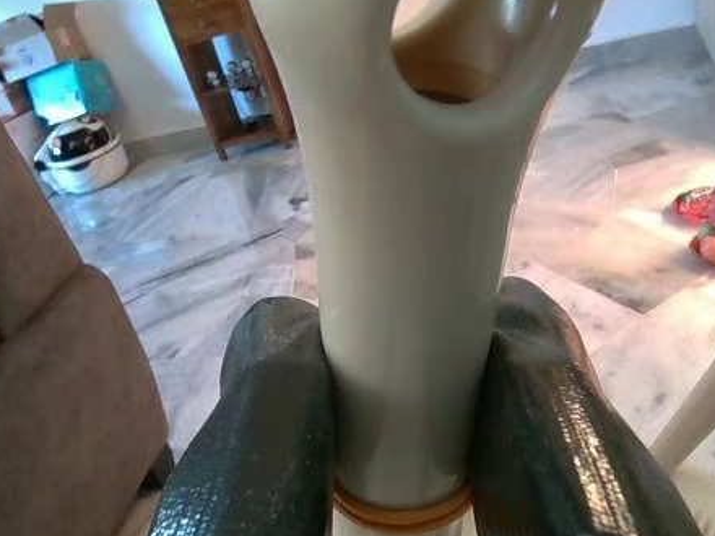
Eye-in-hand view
From the viewpoint of this photo, the spot at pixel (398,319) is 3 in away.
Checking the spot at pixel (647,398) against the spot at pixel (554,403), the farther from the camera turns out to be the spot at pixel (647,398).
The distance of the spot at pixel (398,319) from the spot at pixel (472,54) is about 1 in.
The z-distance from the camera to the spot at pixel (472,54) is 3 in.
The z-distance from the camera to the spot at pixel (525,302) is 4 in.
The spot at pixel (442,416) lies at roughly 3 in from the camera.
Measured in 3D, the distance from the cream brush handle at (420,145) to the spot at pixel (647,398) is 44 in.
